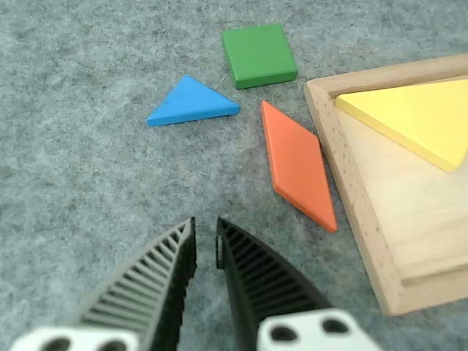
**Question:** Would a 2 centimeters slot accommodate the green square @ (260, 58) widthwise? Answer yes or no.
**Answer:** No

